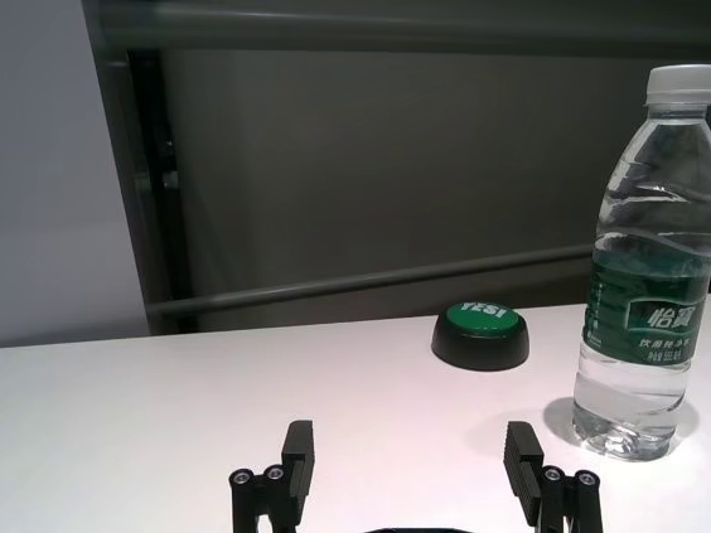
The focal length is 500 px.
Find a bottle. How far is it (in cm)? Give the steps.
Position in the image: (658, 229)
Edge pixels: (613, 455), (691, 64)
Apparent span = √((691 − 613)² + (455 − 64)²) = 399 px
Physical span ≈ 22.0 cm
Depth = focal length × physical span / apparent span = 500 × 22.0 / 399 = 27.6 cm
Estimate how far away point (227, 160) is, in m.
0.803
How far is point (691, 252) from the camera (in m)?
0.257
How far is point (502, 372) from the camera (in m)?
0.406
